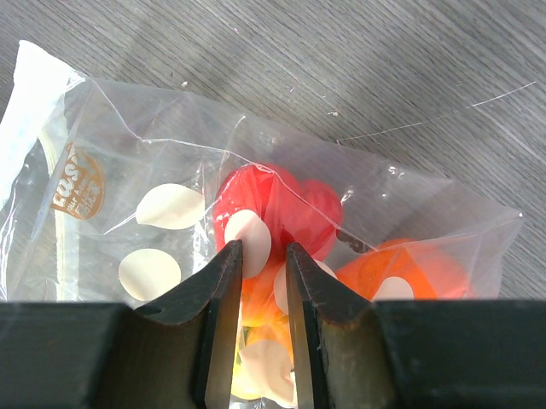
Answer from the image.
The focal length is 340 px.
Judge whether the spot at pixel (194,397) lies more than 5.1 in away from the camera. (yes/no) No
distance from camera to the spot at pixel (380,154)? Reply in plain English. Along the camera's viewing axis, the spot at pixel (380,154) is 0.18 m out.
